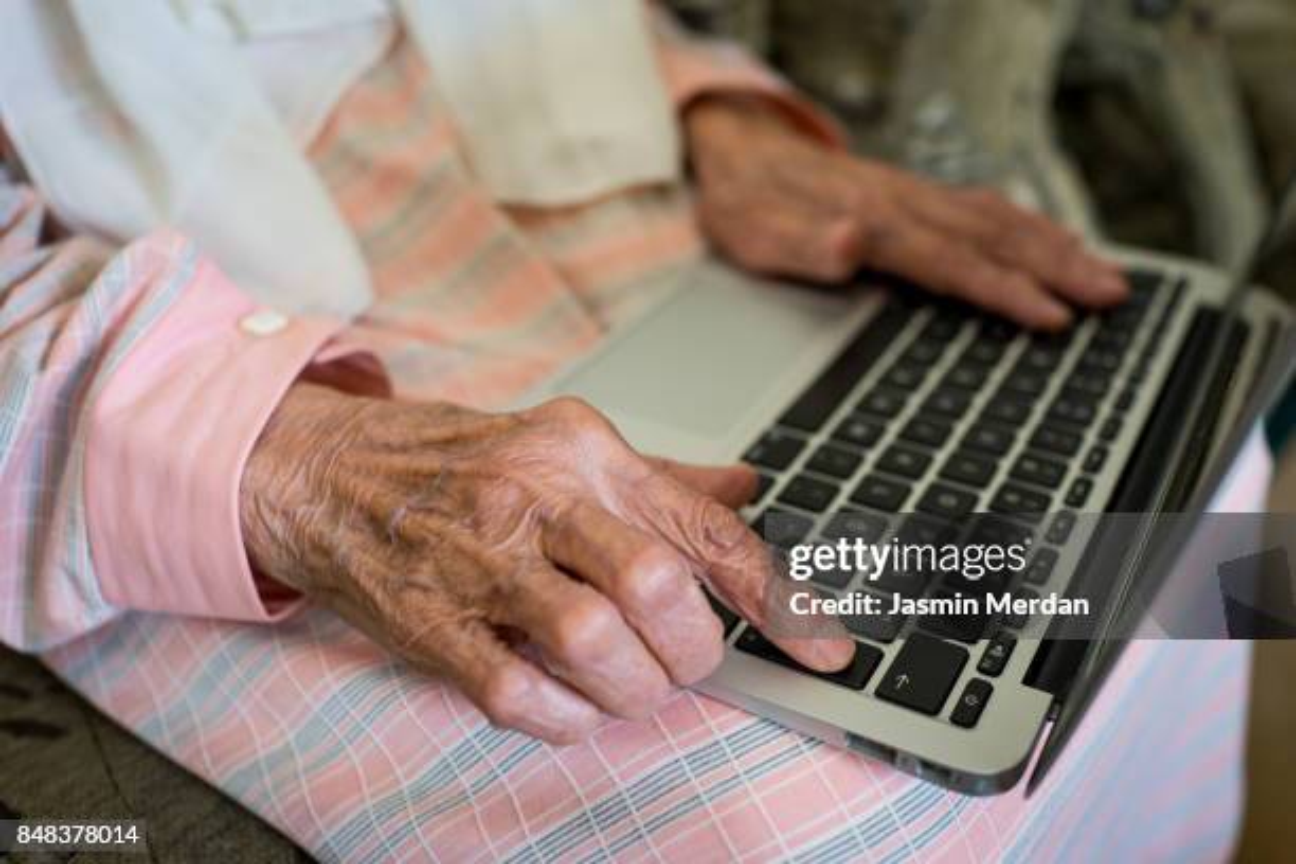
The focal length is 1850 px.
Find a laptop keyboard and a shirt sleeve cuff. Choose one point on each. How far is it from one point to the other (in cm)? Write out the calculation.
Laptop keyboard: pixel (947, 471), depth ~ 70.4 cm
Shirt sleeve cuff: pixel (200, 447), depth ~ 65.7 cm
Difference across the image ~ 27.4 cm
Depth difference = 70.4 - 65.7 = 4.7 cm
Distance = sqrt(difference across the image**2 + depth difference**2) = sqrt(27.4**2 + 4.7**2) = 27.8 cm
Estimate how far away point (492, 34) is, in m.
0.870
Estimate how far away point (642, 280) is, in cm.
87.3
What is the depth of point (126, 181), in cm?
76.2
